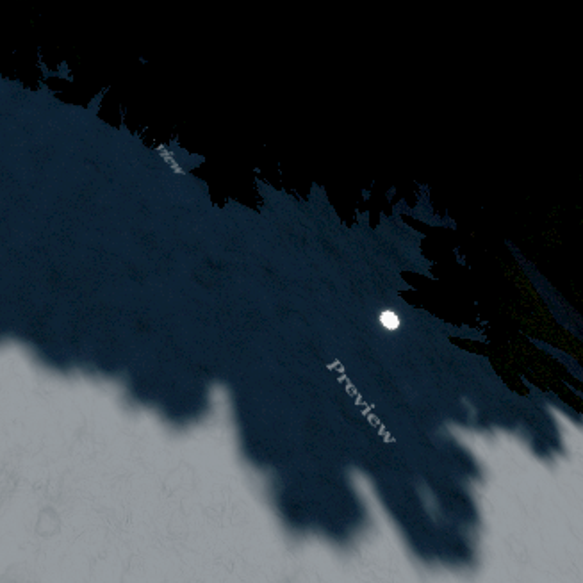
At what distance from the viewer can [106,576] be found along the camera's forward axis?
2.64m

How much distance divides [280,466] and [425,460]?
113 cm

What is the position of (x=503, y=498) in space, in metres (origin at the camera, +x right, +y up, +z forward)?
(1.36, -1.34, 4.30)

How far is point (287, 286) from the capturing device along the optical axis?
14.6 ft

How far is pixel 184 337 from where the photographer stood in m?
3.66

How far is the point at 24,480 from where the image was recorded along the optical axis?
2662mm

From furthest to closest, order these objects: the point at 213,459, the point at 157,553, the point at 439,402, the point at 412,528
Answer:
the point at 439,402, the point at 412,528, the point at 213,459, the point at 157,553

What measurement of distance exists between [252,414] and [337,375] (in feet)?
2.66

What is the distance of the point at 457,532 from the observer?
3907mm

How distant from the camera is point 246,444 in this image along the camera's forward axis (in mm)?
3449

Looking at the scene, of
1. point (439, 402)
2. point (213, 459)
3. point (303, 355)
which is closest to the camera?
point (213, 459)

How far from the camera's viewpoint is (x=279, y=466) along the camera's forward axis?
3482 millimetres

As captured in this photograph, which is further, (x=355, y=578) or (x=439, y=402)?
(x=439, y=402)

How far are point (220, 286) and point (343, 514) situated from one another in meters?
1.61

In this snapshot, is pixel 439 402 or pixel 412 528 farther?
pixel 439 402

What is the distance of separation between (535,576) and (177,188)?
3.51m

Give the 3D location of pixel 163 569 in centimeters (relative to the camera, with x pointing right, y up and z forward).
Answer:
(-62, -129, 280)

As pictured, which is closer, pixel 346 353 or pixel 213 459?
pixel 213 459

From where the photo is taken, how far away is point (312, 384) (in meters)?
3.99

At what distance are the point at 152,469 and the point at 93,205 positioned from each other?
188 cm

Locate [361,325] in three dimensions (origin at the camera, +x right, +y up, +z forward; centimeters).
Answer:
(50, -24, 462)

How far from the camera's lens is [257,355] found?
153 inches

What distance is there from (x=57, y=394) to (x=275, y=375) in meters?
1.43
